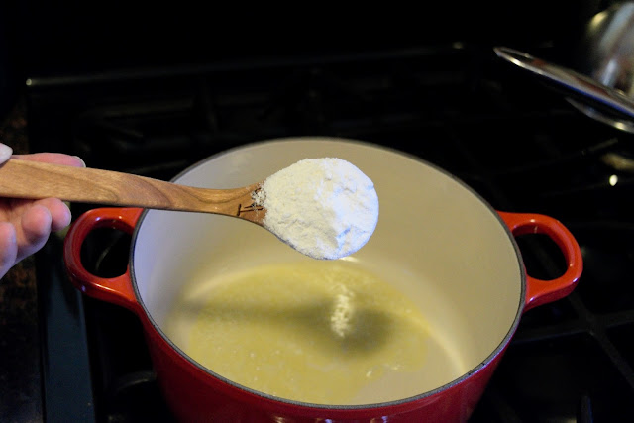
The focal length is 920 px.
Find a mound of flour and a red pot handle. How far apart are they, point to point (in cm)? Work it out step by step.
Mound of flour: at (320, 207), depth ~ 54.7 cm
Red pot handle: at (88, 279), depth ~ 52.0 cm
Gap in the image plane ~ 13.7 cm
Depth gap = 54.7 - 52.0 = 2.7 cm
Straight-line distance = sqrt(gap in the image plane**2 + depth gap**2) = sqrt(13.7**2 + 2.7**2) = 14.0 cm
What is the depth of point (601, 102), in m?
0.653
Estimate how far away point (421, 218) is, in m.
0.686
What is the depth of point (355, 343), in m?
0.629
